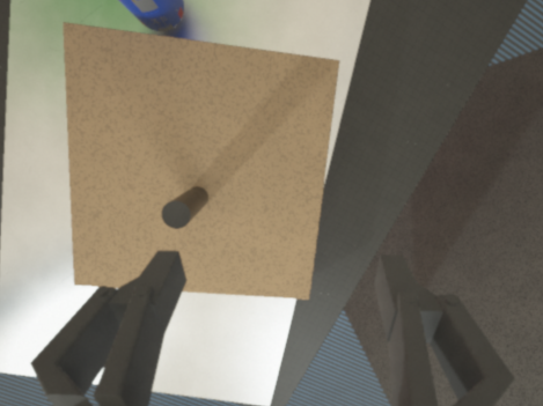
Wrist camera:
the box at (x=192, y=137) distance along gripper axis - 20.5 centimetres.
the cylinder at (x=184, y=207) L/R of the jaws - Left.
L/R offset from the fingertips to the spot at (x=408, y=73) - 13.1 centimetres right.
